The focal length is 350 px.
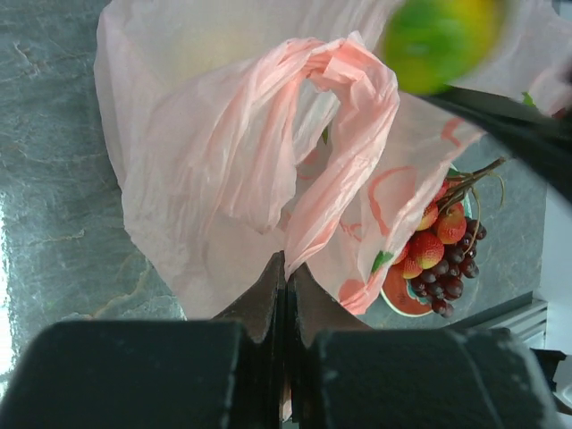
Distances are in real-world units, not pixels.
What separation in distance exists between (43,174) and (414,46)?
0.25 meters

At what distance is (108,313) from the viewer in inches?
10.77

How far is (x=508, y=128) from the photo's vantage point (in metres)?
0.17

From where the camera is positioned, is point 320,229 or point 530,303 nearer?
point 320,229

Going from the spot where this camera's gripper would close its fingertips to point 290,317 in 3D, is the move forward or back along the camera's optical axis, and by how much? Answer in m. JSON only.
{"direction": "back", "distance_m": 0.064}

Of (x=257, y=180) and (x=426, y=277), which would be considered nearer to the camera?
(x=257, y=180)

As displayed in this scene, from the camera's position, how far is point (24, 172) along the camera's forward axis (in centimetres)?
23.6

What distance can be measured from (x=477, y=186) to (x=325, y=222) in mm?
558

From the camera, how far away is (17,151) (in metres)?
0.23

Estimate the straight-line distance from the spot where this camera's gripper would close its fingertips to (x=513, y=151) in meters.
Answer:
0.13

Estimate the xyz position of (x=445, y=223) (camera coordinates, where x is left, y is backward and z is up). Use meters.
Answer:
(-0.171, -0.386, -0.009)

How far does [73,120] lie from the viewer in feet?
0.82

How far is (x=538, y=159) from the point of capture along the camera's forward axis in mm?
166

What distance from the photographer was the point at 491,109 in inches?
7.10

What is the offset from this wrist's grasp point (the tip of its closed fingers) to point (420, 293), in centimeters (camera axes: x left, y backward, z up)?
(-17.3, -31.3, -8.4)

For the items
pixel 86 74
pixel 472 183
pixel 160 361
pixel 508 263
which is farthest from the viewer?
pixel 508 263

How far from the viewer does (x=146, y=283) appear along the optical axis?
0.945 ft

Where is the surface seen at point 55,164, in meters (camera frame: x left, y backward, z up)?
(0.167, -0.246, 0.037)

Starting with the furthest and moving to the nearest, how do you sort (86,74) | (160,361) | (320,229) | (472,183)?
1. (472,183)
2. (86,74)
3. (320,229)
4. (160,361)

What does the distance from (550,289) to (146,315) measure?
2.884 feet

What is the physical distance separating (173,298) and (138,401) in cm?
29.4

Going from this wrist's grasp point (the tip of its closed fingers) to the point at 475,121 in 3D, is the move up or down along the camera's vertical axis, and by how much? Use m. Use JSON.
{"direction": "up", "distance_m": 0.068}

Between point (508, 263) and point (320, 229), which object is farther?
point (508, 263)

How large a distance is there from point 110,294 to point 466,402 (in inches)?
11.56

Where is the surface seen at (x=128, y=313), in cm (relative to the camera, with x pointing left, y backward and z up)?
(13.2, -28.2, -7.9)

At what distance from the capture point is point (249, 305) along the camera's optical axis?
3.53 inches

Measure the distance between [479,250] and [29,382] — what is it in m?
0.67
